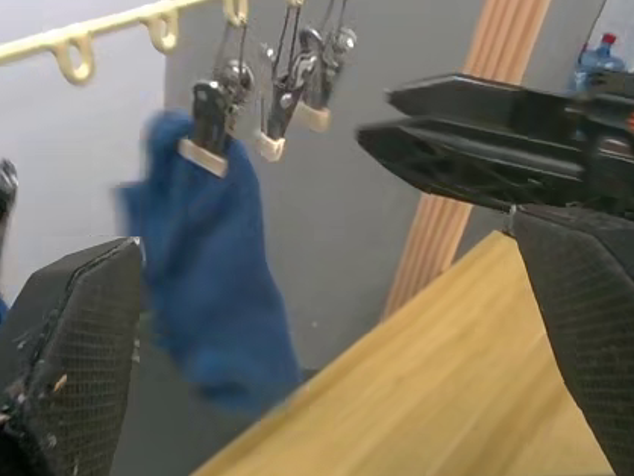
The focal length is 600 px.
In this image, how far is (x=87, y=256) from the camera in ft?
0.307

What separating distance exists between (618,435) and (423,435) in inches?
12.67

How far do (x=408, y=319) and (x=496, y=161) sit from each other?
30.7 centimetres

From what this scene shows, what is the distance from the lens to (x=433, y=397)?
1.358ft

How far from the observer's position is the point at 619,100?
7.34 inches

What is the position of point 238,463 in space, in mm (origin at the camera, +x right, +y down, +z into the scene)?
(-44, 126, 338)

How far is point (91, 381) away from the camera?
0.077m

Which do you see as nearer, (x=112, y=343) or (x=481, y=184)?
(x=112, y=343)

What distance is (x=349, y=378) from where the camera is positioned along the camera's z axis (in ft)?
1.348

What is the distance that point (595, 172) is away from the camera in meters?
0.182

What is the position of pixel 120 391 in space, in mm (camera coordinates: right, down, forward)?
(-30, 23, 90)

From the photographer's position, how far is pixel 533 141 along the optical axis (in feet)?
0.621

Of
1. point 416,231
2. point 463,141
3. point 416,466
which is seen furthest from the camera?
point 416,231

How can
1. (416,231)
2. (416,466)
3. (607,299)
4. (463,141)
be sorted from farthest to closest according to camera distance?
(416,231)
(416,466)
(463,141)
(607,299)

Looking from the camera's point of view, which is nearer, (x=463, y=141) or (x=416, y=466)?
(x=463, y=141)

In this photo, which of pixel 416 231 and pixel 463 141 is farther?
pixel 416 231

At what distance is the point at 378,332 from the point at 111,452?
0.382 meters

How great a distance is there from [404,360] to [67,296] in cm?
38.3

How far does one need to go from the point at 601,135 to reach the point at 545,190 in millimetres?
24

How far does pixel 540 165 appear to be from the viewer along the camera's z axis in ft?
0.600

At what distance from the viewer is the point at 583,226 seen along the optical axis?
0.091 meters

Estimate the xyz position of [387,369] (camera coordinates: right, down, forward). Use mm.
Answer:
(49, 91, 426)

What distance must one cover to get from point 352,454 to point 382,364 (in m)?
0.082
